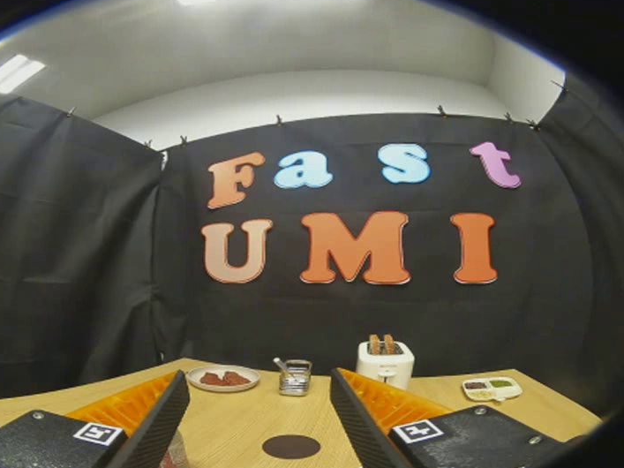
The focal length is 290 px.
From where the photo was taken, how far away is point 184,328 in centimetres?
115.8

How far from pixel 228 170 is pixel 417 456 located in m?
1.360

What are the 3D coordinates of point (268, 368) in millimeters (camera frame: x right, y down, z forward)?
(-149, 589, 987)

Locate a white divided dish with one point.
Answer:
[491, 388]

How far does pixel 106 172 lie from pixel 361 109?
1.292 meters

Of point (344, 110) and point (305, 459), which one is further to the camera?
point (344, 110)

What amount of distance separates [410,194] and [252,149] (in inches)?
28.68

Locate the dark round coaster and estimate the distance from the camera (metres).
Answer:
(290,447), 0.389 metres

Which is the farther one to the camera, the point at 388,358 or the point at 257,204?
the point at 257,204

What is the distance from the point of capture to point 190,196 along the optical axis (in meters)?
1.317

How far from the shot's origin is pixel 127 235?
3.826 ft

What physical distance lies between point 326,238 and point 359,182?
28.2 cm

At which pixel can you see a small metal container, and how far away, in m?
[295,377], 0.667 m

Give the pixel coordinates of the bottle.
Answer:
(176, 461)

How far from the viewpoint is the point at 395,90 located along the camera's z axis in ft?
4.524

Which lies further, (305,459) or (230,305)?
(230,305)

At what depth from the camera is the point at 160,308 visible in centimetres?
117.3

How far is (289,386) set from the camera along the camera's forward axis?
0.660 metres

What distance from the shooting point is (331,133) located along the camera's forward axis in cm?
118.2

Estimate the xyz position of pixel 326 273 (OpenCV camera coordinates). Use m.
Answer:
(0.053, 0.159, 1.029)

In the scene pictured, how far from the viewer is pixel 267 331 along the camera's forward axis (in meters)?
1.033
